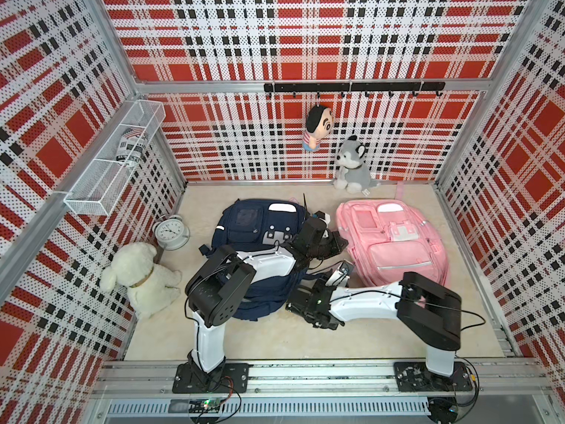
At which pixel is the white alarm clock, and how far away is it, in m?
(172, 233), 1.012 m
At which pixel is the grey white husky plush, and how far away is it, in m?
(352, 170), 1.115 m
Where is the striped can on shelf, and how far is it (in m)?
(132, 143), 0.763 m
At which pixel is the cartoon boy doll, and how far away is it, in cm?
(319, 119), 92.1 cm
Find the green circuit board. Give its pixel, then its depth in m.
(211, 404), 0.705 m
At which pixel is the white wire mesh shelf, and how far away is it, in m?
(96, 192), 0.694 m
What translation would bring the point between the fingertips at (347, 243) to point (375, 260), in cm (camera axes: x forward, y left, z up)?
-1.7, -8.7, -5.2
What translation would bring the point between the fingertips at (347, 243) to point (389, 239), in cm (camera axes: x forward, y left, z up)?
6.5, -15.9, 0.5
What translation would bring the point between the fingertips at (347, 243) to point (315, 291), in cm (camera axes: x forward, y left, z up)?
-10.8, 11.3, -12.5
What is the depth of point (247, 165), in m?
1.230
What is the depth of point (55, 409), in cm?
62.5
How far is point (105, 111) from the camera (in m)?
0.799
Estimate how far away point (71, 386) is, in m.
0.671
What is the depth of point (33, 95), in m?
0.585
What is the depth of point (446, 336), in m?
0.456
